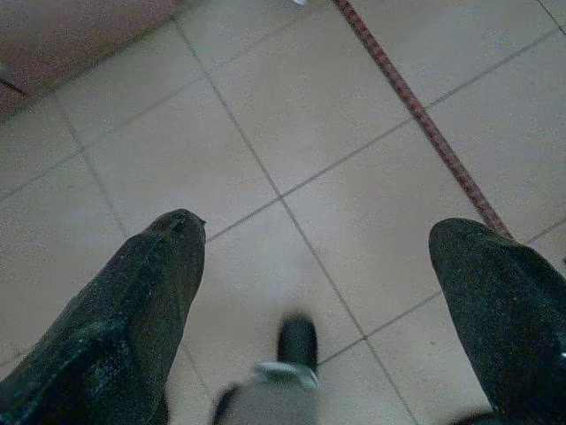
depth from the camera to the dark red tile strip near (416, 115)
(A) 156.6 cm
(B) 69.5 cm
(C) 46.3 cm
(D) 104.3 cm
(B)

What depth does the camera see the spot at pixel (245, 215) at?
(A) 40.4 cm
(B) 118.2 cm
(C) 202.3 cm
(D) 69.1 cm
(D)

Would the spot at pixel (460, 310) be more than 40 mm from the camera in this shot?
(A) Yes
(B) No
(A)

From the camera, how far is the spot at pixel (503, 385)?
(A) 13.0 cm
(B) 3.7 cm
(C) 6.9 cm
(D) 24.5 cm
(C)

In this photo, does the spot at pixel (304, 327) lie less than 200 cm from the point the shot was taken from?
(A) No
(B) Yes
(B)

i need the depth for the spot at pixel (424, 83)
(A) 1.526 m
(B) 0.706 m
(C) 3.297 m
(B)

